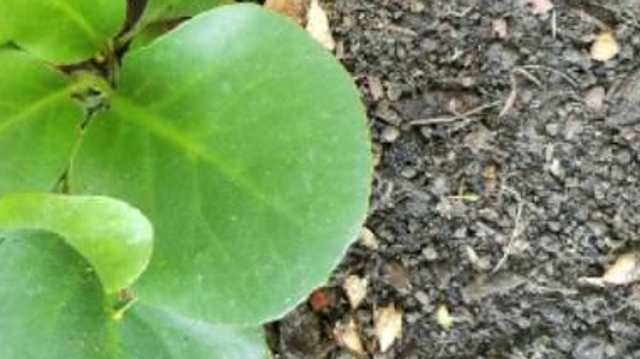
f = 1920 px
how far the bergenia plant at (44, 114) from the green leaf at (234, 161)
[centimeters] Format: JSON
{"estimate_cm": 8.3}
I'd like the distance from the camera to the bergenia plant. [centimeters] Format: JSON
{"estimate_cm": 74.3}
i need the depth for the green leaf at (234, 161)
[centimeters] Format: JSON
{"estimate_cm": 70.2}
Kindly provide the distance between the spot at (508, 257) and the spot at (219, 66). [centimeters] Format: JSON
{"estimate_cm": 18.2}
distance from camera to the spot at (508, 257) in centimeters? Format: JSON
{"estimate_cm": 81.5}
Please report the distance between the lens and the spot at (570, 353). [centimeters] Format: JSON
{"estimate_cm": 81.3}
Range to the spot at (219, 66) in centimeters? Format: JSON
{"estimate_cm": 71.4}
